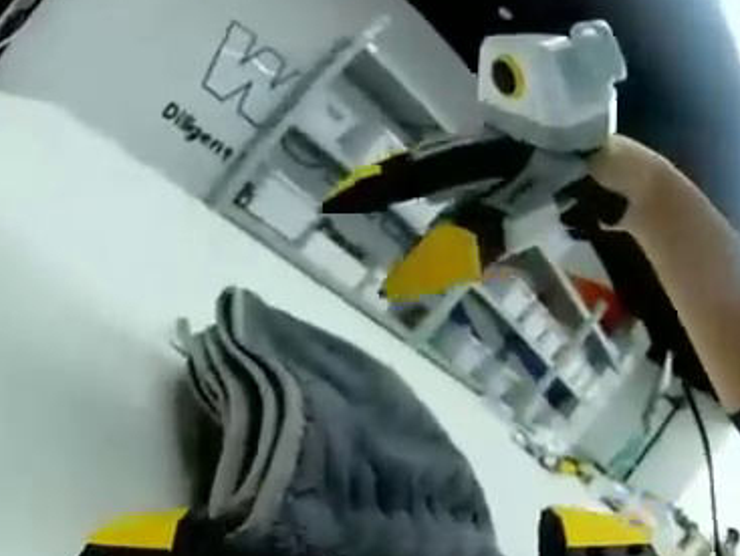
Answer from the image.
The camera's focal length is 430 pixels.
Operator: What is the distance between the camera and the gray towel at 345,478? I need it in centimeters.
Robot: About 13.7 cm.
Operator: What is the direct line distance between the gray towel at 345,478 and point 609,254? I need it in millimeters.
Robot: Estimated: 4786 mm.
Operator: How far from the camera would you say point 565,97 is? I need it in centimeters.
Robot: 20.8 cm.
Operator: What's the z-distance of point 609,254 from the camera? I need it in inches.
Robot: Close to 162.9 in.
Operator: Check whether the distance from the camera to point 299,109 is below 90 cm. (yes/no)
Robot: no
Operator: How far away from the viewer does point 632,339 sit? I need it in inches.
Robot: About 172.7 in.
